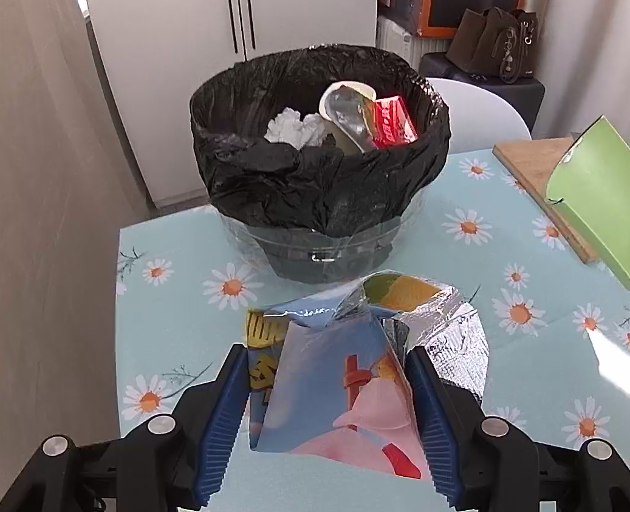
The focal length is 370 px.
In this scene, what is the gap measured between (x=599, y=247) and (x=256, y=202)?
0.224 m

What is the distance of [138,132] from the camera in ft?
4.103

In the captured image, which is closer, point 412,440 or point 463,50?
point 412,440

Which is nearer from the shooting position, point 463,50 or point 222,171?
point 222,171

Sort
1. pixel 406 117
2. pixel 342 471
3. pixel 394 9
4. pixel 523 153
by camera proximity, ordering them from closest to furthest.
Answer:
pixel 342 471 < pixel 406 117 < pixel 523 153 < pixel 394 9

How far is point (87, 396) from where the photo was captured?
1.897 ft

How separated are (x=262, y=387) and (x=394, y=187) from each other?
0.680 feet

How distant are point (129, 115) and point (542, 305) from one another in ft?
4.499

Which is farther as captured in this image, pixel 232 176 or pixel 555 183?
pixel 232 176

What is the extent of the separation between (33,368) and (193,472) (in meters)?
0.570

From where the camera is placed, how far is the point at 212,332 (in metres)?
0.377

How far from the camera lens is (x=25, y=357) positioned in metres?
0.425

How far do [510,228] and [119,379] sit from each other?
1.677ft

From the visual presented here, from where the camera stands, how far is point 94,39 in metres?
0.950

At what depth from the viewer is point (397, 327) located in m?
0.113

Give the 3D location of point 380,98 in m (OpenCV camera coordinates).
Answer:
(0.077, -0.189, 0.417)

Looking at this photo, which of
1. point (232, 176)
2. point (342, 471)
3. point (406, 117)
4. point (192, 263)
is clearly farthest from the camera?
point (192, 263)

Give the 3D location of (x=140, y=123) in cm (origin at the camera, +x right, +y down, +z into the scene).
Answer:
(-65.5, -49.4, 122.9)

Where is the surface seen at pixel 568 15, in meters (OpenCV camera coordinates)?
(0.798, -0.773, 0.797)

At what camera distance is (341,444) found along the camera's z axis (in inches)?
4.14

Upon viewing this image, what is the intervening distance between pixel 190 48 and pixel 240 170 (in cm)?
112.7

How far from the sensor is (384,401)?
102mm

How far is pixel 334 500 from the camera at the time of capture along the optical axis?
0.270m
